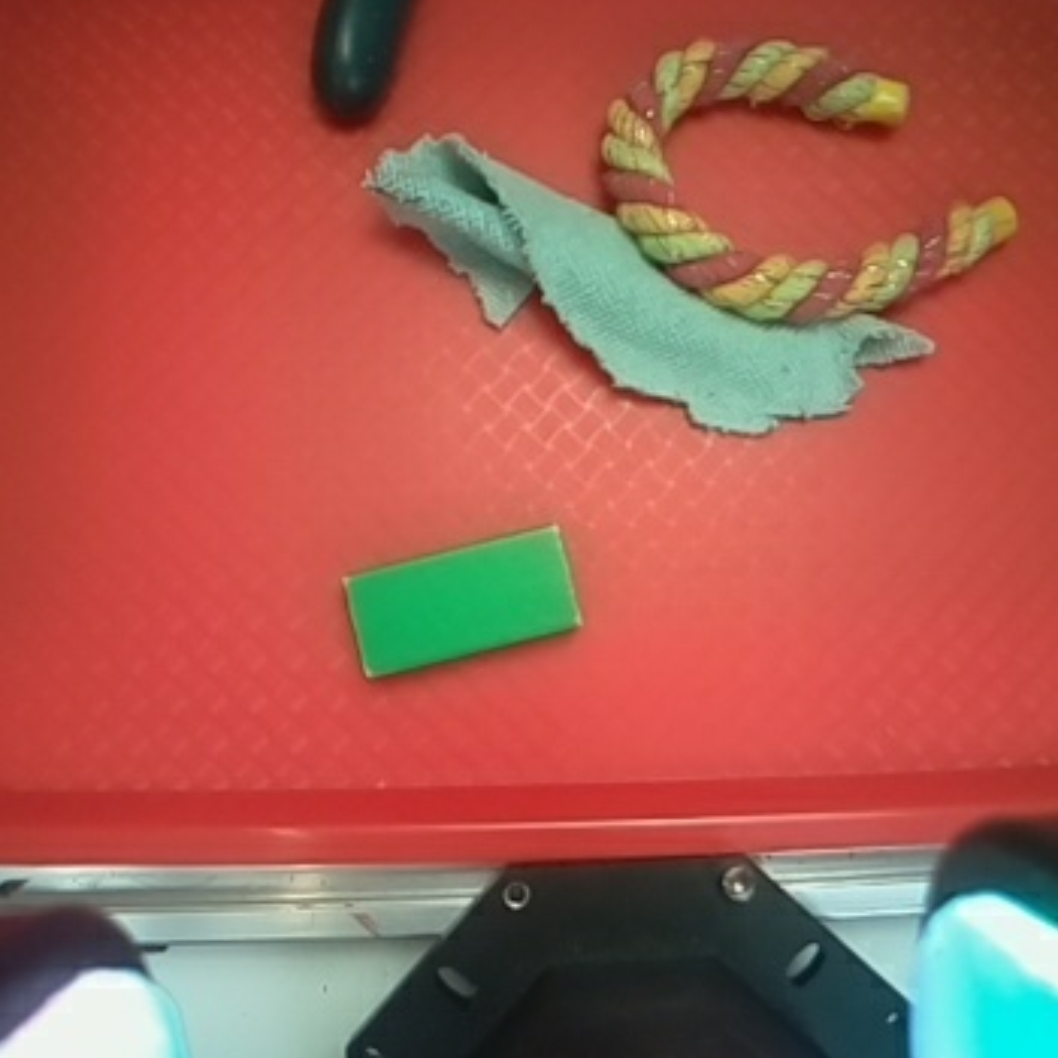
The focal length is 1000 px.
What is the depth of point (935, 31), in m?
0.288
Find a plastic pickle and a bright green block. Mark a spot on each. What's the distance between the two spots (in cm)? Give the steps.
Plastic pickle: pixel (367, 7), depth ≈ 27.0 cm
Bright green block: pixel (457, 606), depth ≈ 26.7 cm
Gap in the image plane ≈ 16.7 cm
Depth gap = 27.0 - 26.7 = 0.3 cm
Total distance = √(gap in the image plane² + depth gap²) = √(16.7² + 0.3²) = 16.7 cm
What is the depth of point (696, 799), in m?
0.266
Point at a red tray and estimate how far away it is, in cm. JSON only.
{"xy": [122, 494], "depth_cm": 27.4}
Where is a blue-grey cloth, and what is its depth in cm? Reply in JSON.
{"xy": [636, 282], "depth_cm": 26.3}
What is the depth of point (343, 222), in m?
0.281
